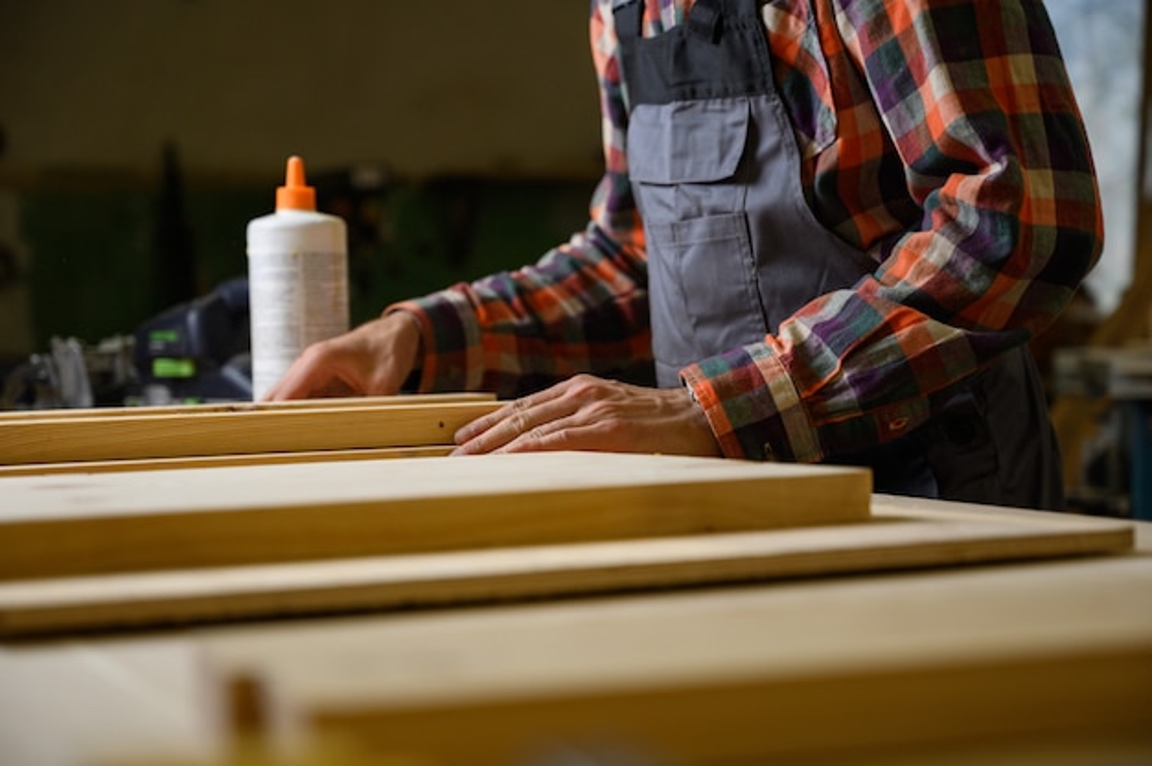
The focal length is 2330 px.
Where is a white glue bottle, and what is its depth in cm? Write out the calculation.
Location: (293, 278)
Opposite edges: (262, 398), (302, 161)
Apparent size = sqrt((302 - 262)^2 + (398 - 161)^2) = 240 px
Physical size: about 19.0 cm
Depth = focal length * physical size / apparent size = 2330 * 19.0 / 240 = 184.5 cm
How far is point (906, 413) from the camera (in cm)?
154.8
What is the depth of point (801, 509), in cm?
120.5
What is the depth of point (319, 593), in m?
1.058
